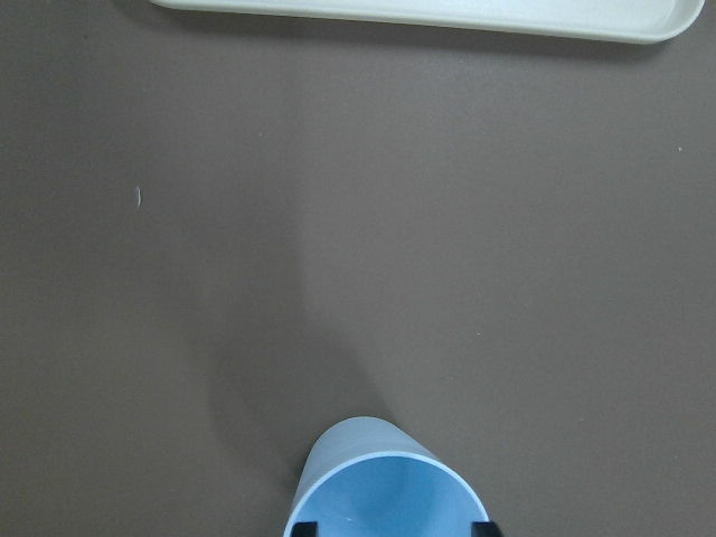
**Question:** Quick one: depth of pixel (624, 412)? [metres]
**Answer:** About 0.279 metres

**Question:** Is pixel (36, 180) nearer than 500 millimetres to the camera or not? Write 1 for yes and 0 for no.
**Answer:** 1

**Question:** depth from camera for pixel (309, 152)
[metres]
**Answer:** About 0.259 metres

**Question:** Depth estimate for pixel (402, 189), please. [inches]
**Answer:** About 10.4 inches

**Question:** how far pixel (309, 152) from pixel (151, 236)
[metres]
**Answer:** About 0.086 metres

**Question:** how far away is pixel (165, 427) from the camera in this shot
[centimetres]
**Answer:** About 25.1 centimetres

